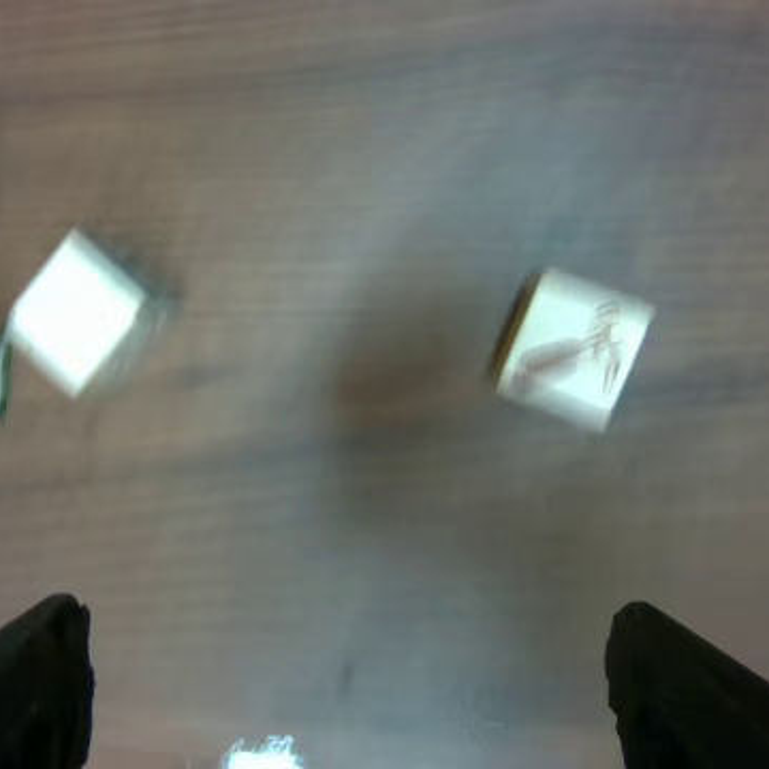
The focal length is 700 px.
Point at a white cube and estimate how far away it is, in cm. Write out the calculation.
Position in the image: (577, 327)
Opposite edges: (511, 324), (631, 371)
Size in pixels = sqrt((631 - 511)**2 + (371 - 324)**2) = 129 px
Physical size ~ 3.3 cm
Distance = focal length * physical size / size in pixels = 700 * 3.3 / 129 = 17.9 cm
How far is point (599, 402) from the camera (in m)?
0.182
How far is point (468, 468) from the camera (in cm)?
21.5
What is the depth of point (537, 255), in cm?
20.8
